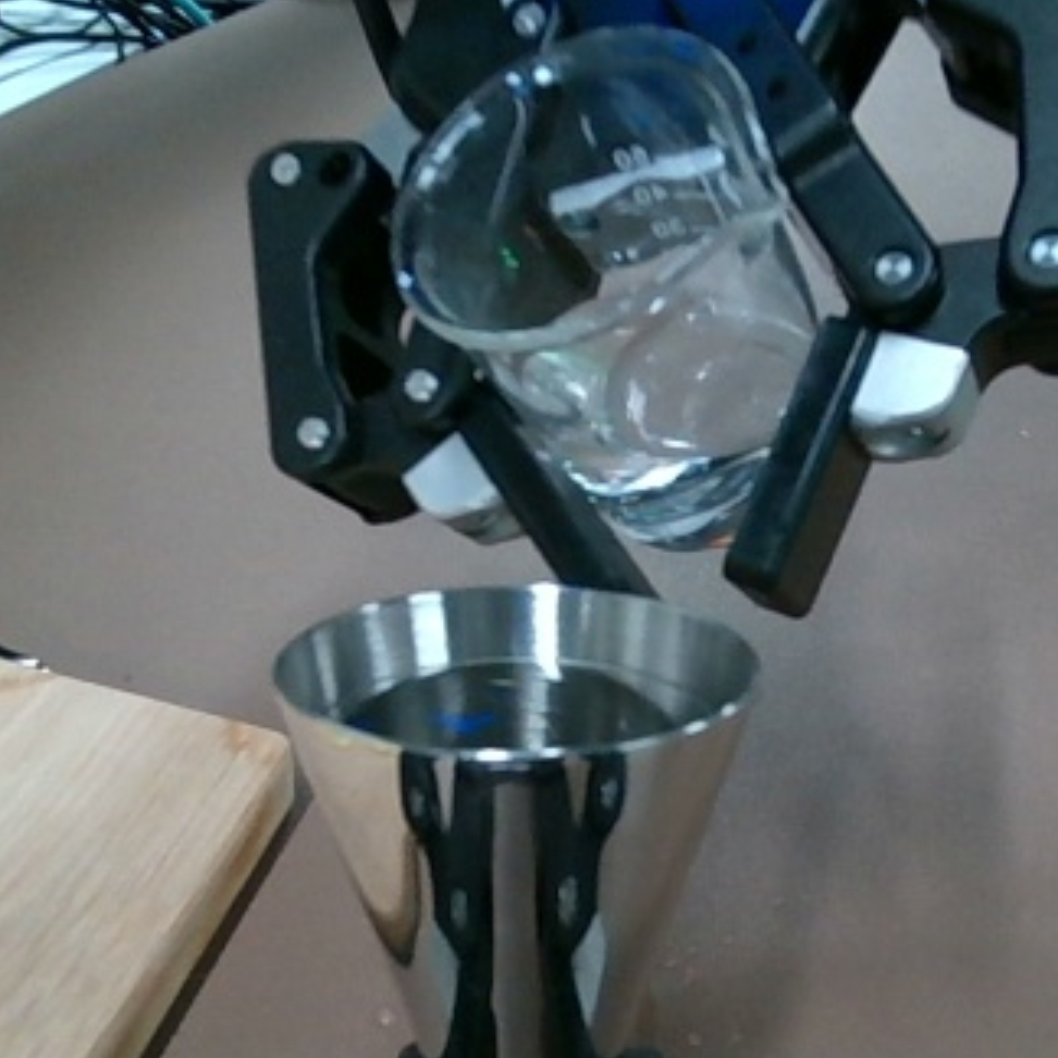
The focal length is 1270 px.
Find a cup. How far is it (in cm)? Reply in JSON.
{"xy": [592, 223], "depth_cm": 17.6}
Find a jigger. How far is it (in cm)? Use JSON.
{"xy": [514, 915], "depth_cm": 10.5}
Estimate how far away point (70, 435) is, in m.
0.366
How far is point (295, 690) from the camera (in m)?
0.121
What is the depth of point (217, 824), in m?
0.245
